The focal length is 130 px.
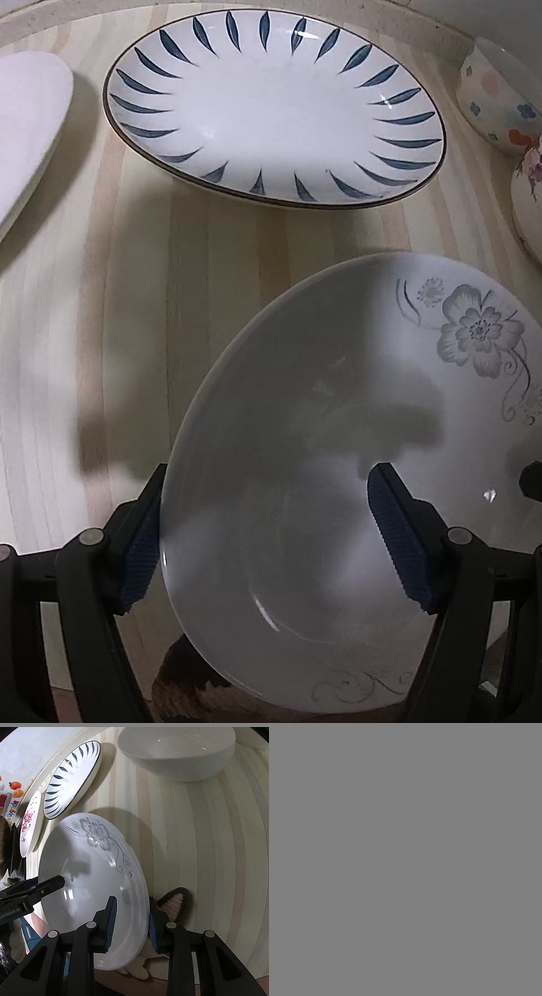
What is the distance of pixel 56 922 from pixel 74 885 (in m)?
0.076

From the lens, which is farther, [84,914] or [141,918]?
[84,914]

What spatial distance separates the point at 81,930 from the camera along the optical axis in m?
0.065

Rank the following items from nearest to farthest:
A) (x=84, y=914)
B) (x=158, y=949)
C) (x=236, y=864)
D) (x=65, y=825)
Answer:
(x=158, y=949) < (x=236, y=864) < (x=65, y=825) < (x=84, y=914)

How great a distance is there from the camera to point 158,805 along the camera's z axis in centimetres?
12.9

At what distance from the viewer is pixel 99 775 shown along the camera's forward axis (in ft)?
0.580

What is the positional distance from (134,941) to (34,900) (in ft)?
0.430

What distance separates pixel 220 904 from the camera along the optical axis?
3.80 inches

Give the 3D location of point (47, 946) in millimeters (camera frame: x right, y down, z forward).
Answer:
(-47, 46, 47)

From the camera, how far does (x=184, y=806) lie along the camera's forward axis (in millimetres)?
116

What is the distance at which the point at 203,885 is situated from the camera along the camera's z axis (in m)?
0.106

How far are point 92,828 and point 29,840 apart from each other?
361mm

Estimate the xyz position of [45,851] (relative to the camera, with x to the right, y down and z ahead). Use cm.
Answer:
(-13.3, -1.6, 16.0)

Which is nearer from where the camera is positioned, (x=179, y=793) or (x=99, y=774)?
(x=179, y=793)

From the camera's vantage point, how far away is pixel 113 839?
11.7cm

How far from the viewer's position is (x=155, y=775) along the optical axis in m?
0.131

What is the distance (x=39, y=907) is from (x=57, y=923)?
18.2 cm

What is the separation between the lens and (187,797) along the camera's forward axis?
115 mm

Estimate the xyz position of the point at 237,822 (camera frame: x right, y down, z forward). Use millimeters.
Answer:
(98, -38, 90)

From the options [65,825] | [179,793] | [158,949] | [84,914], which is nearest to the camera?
[158,949]

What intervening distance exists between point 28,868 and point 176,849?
45.3cm

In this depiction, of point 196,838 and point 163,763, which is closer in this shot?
point 163,763

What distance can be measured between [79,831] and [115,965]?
156 millimetres
